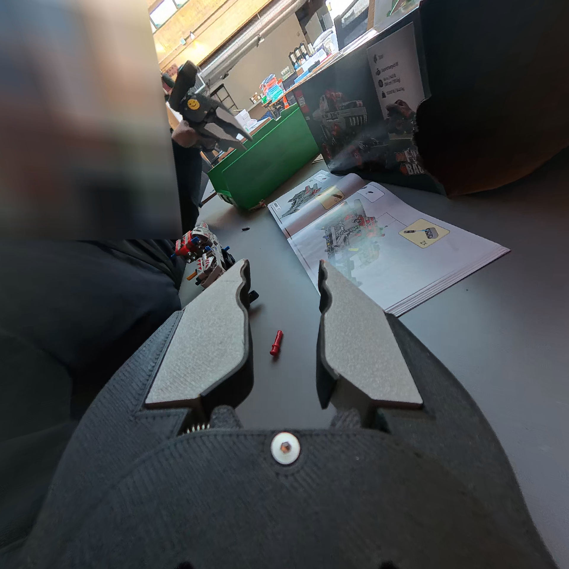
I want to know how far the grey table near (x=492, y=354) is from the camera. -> 12.9 cm
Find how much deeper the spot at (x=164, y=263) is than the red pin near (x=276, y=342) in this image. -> 23.5 cm
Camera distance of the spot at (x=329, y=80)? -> 27.0 cm
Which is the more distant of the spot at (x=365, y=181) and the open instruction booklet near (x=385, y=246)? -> the spot at (x=365, y=181)
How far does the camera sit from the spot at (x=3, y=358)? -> 20.8 cm
